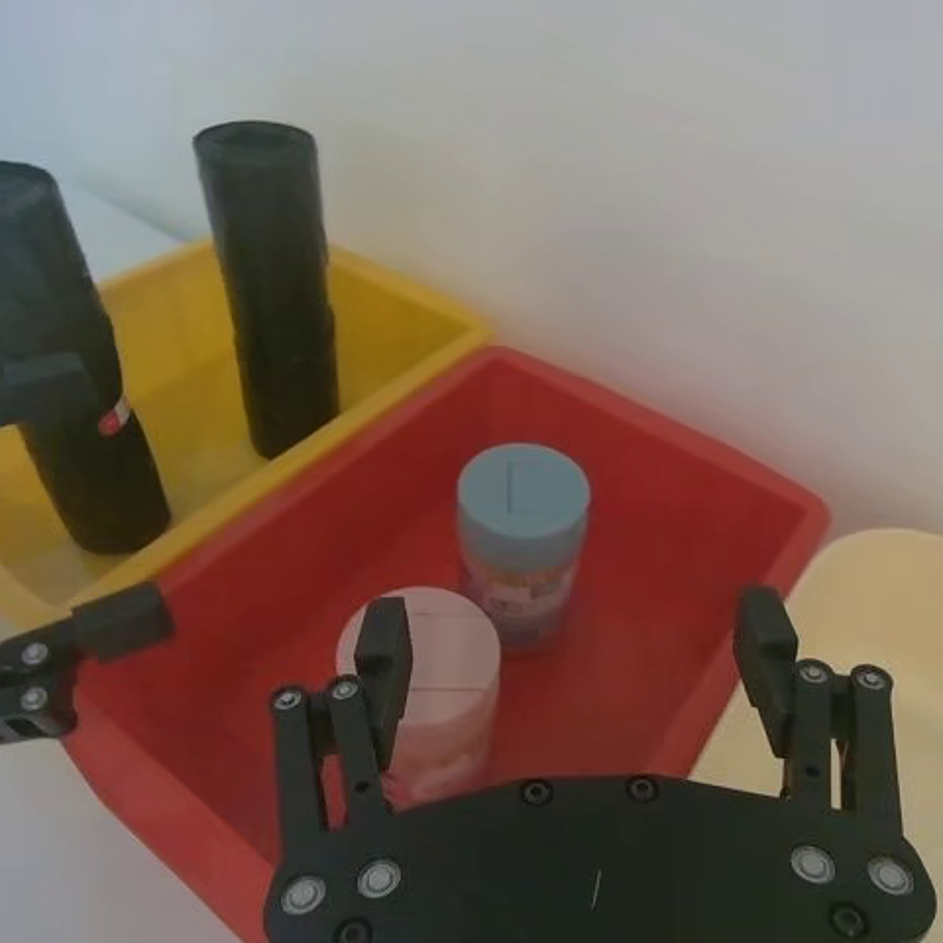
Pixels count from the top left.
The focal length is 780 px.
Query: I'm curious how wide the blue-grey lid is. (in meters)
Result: My estimate is 0.05 metres.
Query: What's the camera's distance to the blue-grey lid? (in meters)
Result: Estimated at 0.28 metres.
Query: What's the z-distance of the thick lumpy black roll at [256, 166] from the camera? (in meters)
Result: Estimated at 0.29 metres.
